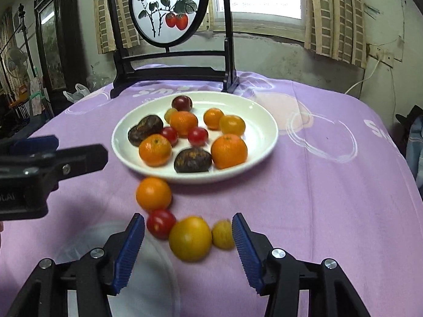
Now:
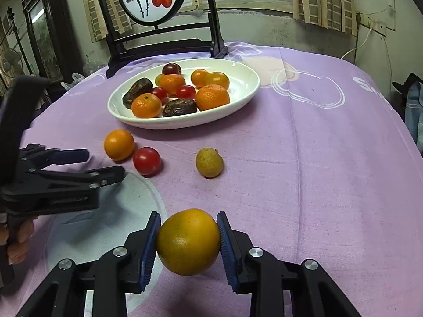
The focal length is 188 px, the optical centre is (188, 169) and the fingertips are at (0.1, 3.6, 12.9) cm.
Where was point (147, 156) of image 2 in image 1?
[163, 221]
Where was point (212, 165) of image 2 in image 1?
[230, 238]
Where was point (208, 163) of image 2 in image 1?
[225, 236]
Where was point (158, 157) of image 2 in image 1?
[174, 222]
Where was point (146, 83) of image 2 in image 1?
[156, 122]
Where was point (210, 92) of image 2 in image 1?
[229, 146]
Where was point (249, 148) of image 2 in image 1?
[264, 211]
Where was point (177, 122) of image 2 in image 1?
[192, 179]
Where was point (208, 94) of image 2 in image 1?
[226, 148]
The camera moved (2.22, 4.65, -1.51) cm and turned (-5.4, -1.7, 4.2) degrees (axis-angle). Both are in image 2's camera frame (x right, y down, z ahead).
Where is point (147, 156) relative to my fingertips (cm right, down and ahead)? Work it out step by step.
In image 1: (163, 221)
Lens distortion: small
Corrected for the turn = (163, 221) rotated by (5.4, 1.7, -4.2) degrees = (172, 204)
Shift in y = 204 - 156 = 48 px
Pixels from centre = 204 - 169 = 35 px
Depth = (focal length * move down - pixels from centre * move ahead) / shift = (188 * 4.65 - 35 * (-1.51)) / 48 = (874.2 - (-52.85)) / 48 = 927.05 / 48 = 19.3 cm
Right of the camera = (x - centre x) * depth / focal length = (147 - 188) * 19.3 / 188 = -4.2 cm
Down from the camera = (y - centre y) * depth / focal length = (156 - 169) * 19.3 / 188 = -1.3 cm
Offset = (right, down, depth) - fingertips = (-4.2, -1.3, 19.3) - (0.1, 3.6, 12.9) = (-4.3, -4.9, 6.4) cm
If I closed now, would that point be between the fingertips? no
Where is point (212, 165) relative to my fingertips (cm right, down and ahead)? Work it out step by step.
In image 1: (230, 238)
Lens distortion: small
Corrected for the turn = (230, 238) rotated by (5.4, 1.7, -4.2) degrees = (239, 216)
Shift in y = 216 - 165 = 51 px
Pixels from centre = 216 - 169 = 47 px
Depth = (focal length * move down - pixels from centre * move ahead) / shift = (188 * 4.65 - 47 * (-1.51)) / 51 = (874.2 - (-70.97)) / 51 = 945.17 / 51 = 18.5 cm
Right of the camera = (x - centre x) * depth / focal length = (212 - 188) * 18.5 / 188 = 2.4 cm
Down from the camera = (y - centre y) * depth / focal length = (165 - 169) * 18.5 / 188 = -0.4 cm
Offset = (right, down, depth) - fingertips = (2.4, -0.4, 18.5) - (0.1, 3.6, 12.9) = (2.3, -4.0, 5.6) cm
If I closed now, would that point be between the fingertips? no
